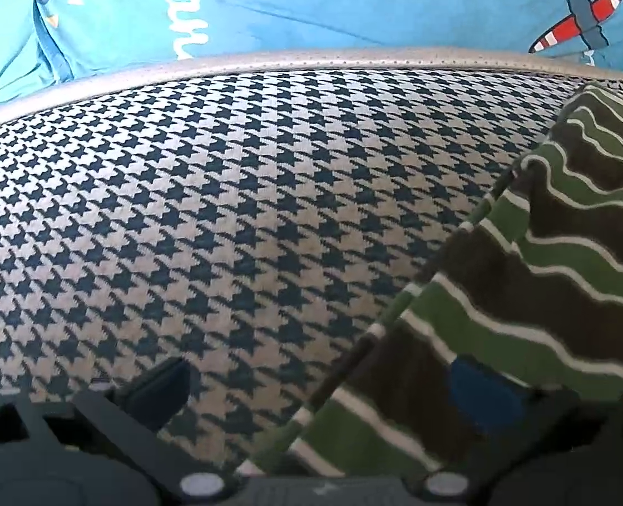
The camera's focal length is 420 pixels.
the depth at the spot at x=490, y=50? Round it.
Answer: 0.40 metres
the depth at the spot at x=235, y=505? Round it.
Answer: 0.05 metres
the depth at the spot at x=314, y=387? Round it.
Answer: 0.18 metres
the depth at the spot at x=5, y=274? Round it.
Answer: 0.22 metres
the depth at the spot at x=515, y=24? Round it.
Answer: 0.39 metres
